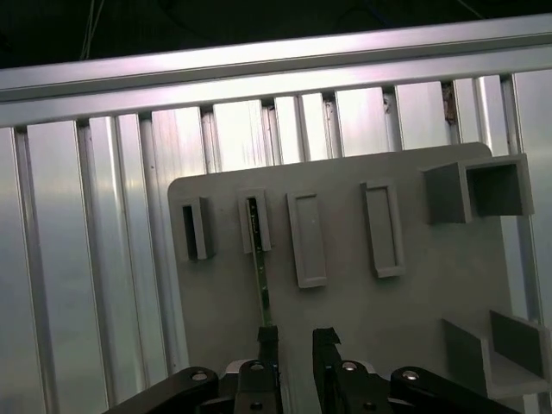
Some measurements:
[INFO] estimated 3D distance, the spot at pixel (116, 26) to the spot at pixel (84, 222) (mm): 1079
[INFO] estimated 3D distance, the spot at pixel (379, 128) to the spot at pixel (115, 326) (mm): 213
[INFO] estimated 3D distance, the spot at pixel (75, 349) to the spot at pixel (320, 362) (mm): 170
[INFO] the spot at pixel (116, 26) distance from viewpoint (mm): 1046
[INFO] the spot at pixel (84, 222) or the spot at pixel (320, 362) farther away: spot at pixel (84, 222)
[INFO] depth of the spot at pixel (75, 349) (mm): 215
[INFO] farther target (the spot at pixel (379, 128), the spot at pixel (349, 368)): spot at pixel (379, 128)
